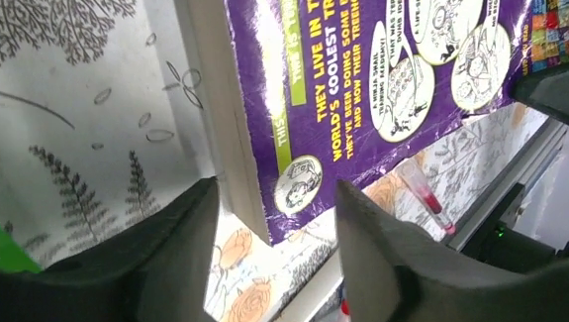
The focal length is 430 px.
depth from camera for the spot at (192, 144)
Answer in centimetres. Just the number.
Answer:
15
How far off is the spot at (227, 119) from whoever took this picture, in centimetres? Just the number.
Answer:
14
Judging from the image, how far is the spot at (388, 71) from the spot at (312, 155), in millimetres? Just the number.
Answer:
44
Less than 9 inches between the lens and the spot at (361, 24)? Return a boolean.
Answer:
True
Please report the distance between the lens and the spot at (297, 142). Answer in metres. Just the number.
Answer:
0.15
